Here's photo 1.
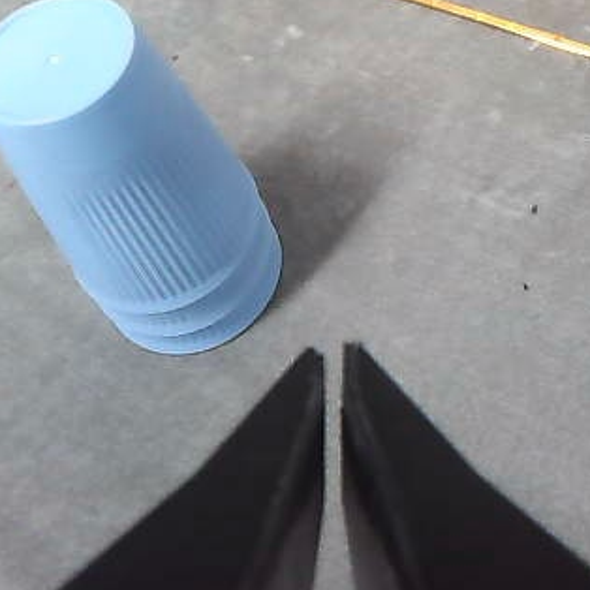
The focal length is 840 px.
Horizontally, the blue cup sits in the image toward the left.
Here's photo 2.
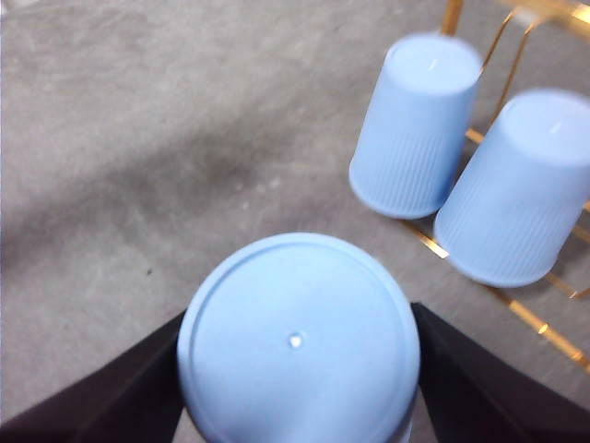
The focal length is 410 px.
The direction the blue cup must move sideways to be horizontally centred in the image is left.
